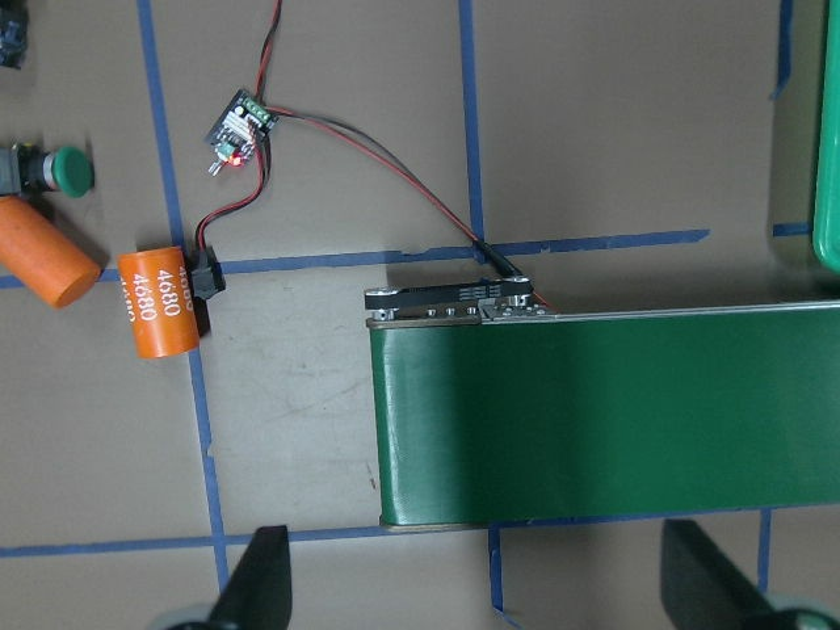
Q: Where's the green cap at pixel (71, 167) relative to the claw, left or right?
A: Left
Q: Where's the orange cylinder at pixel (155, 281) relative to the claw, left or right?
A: Left
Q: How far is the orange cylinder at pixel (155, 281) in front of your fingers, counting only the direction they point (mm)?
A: Approx. 294 millimetres
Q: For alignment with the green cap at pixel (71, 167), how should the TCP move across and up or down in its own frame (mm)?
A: Left 276 millimetres, then up 135 millimetres
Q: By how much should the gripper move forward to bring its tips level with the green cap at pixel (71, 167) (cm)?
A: Approx. 30.6 centimetres
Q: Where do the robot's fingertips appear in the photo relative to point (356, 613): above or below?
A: Above
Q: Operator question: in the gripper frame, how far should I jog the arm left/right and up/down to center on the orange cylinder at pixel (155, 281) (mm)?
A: Left 212 millimetres, then up 51 millimetres
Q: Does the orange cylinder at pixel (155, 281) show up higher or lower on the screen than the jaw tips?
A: Higher
